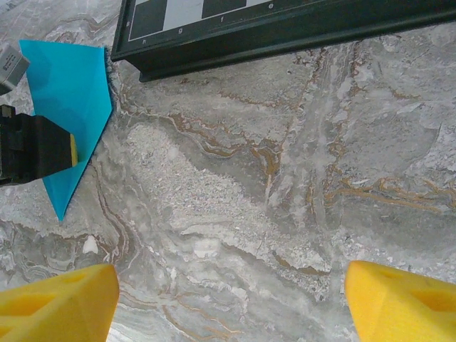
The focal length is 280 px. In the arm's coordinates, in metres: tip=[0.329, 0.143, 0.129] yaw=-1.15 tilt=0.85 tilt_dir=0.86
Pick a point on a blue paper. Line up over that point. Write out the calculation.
Blue paper: at (67, 78)
Going straight down, the gripper lands at: (303, 267)
Error right in the image ≈ -0.249 m
Error up in the image ≈ 0.212 m
Image right, in the arm's axes = (cos(yaw), sin(yaw)) = (cos(-1.15), sin(-1.15)) = (0.408, -0.913)
Image up, in the arm's axes = (-sin(yaw), cos(yaw)) = (0.913, 0.408)
Move = error right × image right + error up × image up = -0.249 × (0.408, -0.913) + 0.212 × (0.913, 0.408) = (0.092, 0.314) m
New position = tip + move = (0.329, 0.143) + (0.092, 0.314) = (0.421, 0.457) m
Length of the move = √(0.092² + 0.314²) = 0.327 m
Already lined up (within 0.02 m)? 0.327 ≥ 0.02, so no
